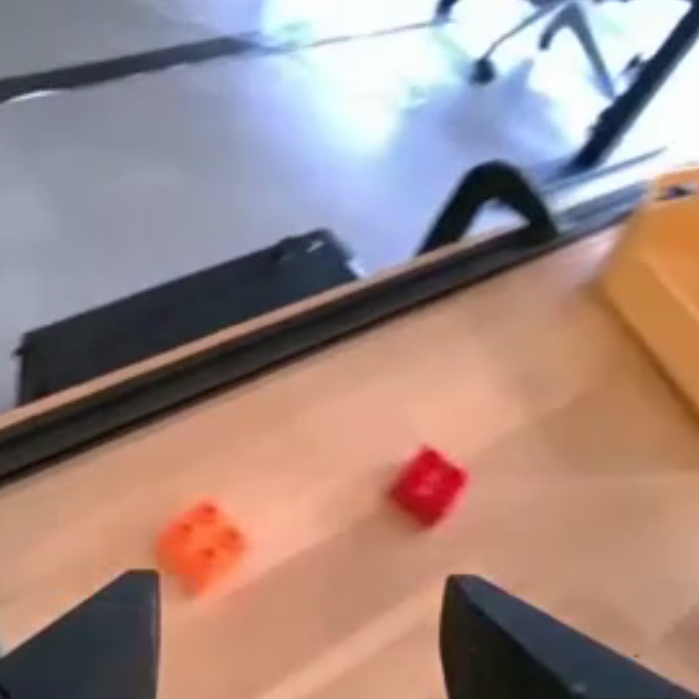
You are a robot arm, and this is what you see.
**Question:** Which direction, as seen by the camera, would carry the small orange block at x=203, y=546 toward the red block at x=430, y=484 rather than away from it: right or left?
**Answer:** right

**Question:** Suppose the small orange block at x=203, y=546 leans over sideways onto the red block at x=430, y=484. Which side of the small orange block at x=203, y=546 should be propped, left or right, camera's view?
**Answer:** right

